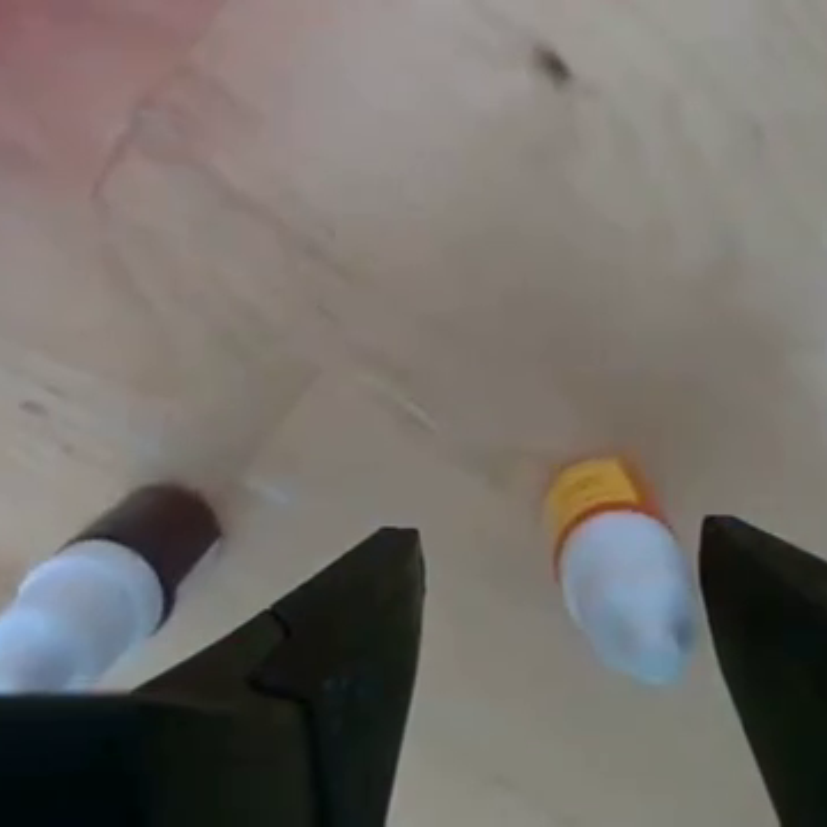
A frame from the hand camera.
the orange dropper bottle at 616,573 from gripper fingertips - 11 millimetres
